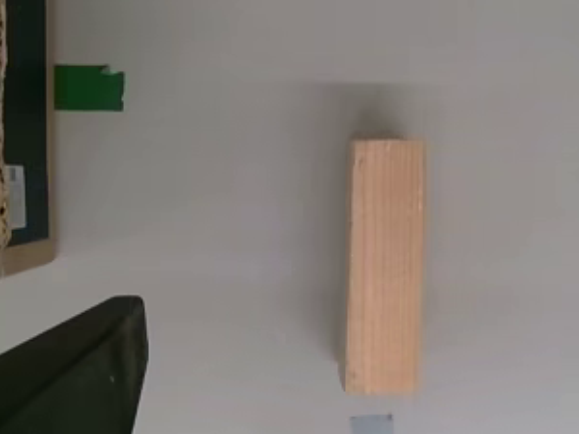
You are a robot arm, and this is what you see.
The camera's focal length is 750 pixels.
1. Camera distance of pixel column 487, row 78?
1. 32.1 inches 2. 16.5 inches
2
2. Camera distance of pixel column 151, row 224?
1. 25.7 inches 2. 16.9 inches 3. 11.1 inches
2
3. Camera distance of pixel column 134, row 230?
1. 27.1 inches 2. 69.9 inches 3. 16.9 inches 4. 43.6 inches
3
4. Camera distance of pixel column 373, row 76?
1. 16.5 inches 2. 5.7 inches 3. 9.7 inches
1
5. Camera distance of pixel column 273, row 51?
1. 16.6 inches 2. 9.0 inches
1
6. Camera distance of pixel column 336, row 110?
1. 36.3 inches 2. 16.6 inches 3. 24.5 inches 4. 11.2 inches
2
